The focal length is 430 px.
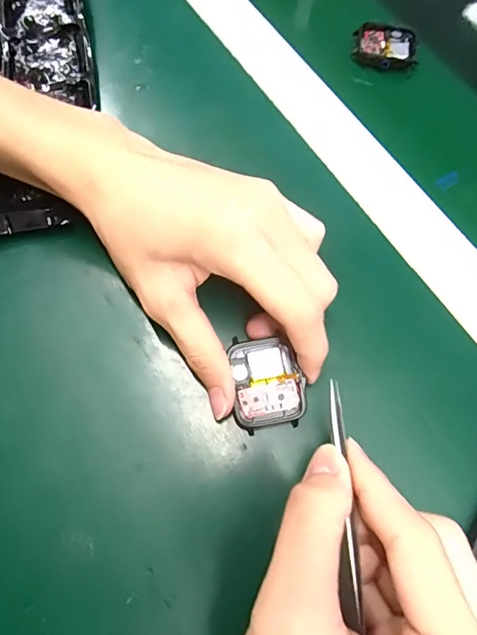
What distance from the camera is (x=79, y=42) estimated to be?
298 mm

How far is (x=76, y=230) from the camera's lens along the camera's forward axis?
0.248 m

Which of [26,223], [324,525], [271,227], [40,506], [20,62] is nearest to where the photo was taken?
[324,525]

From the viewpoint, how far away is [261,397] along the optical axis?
0.218 metres

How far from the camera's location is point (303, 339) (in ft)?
0.640

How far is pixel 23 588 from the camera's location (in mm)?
193

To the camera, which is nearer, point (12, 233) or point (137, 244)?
point (137, 244)

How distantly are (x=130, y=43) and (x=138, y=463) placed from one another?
29.2 centimetres

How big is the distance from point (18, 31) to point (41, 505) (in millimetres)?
314

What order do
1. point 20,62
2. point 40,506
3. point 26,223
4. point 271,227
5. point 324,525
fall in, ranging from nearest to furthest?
point 324,525 < point 271,227 < point 40,506 < point 26,223 < point 20,62

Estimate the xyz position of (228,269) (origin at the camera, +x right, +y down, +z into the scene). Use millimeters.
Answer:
(-4, -20, 184)

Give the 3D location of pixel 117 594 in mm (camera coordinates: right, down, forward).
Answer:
(-54, 124, 192)

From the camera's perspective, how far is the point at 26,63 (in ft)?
0.974

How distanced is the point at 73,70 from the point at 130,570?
12.07 inches

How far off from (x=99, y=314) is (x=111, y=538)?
112 mm

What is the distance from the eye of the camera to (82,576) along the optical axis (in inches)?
7.69

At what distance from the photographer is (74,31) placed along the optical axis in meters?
0.301

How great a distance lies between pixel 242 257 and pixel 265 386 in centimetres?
7.4

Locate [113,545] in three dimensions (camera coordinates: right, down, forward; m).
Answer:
(-0.058, 0.106, 0.200)

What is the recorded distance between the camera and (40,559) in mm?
197

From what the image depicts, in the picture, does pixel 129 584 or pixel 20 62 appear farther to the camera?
pixel 20 62

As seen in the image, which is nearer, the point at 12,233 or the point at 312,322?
the point at 312,322

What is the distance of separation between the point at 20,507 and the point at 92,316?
0.098 metres
